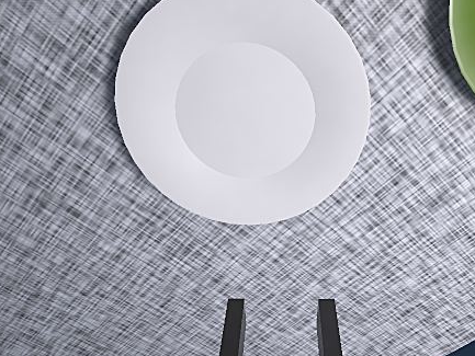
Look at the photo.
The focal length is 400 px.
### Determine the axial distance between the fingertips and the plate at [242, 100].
10.4 inches

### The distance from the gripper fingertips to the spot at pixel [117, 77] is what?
11.1 inches

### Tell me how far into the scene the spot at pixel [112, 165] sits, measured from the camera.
14.8 inches

